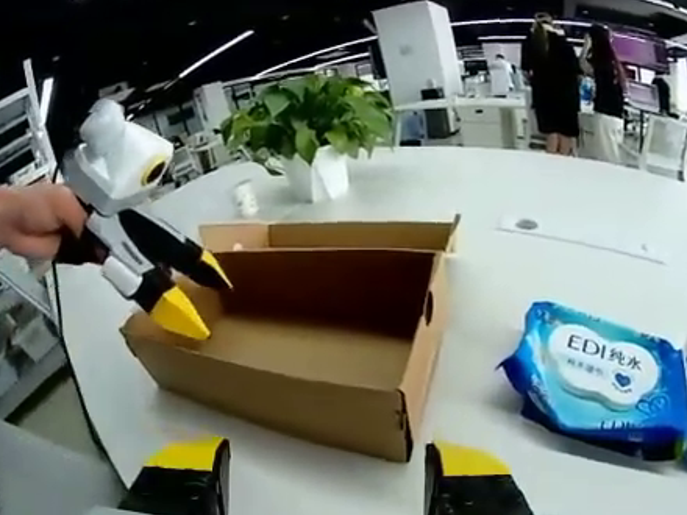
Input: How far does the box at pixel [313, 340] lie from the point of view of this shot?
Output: ~13.5 in
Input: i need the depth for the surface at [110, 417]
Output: ~11.0 in
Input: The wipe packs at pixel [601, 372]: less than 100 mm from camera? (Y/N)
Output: N
